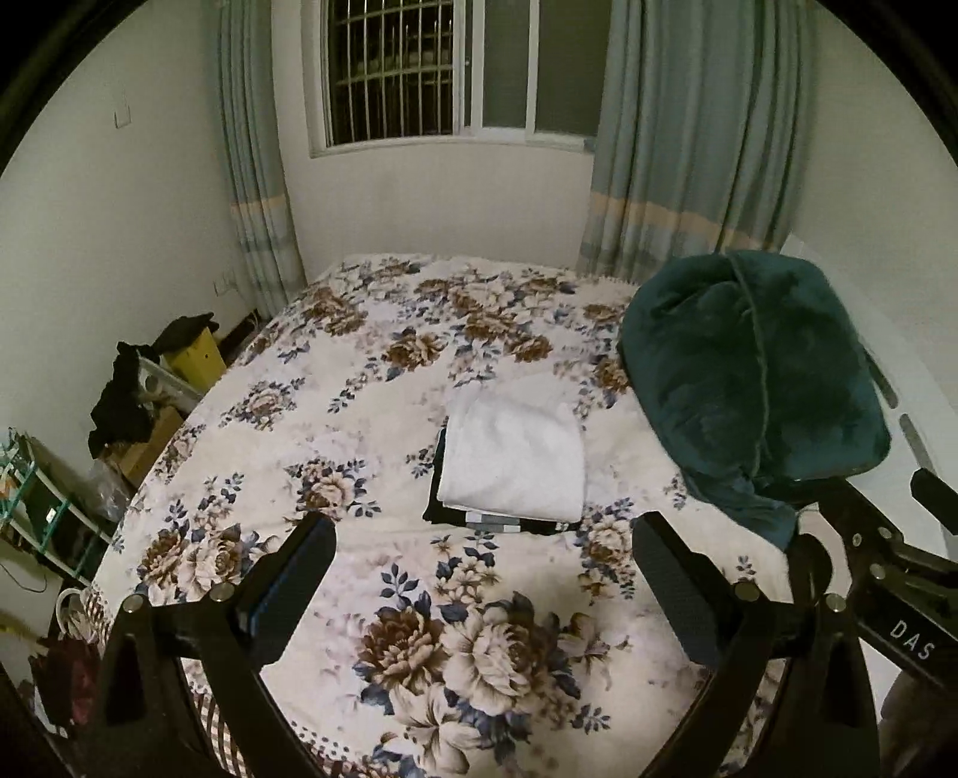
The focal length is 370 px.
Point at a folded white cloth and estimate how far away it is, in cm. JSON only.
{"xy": [515, 458], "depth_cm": 62.2}
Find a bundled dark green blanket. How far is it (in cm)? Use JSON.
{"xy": [755, 383], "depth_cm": 72.3}
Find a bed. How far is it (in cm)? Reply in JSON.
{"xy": [288, 431], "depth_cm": 81.1}
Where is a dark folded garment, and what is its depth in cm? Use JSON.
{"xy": [497, 522], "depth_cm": 66.0}
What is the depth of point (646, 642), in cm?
50.3
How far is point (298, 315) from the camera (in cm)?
118.7
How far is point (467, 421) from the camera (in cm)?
63.9
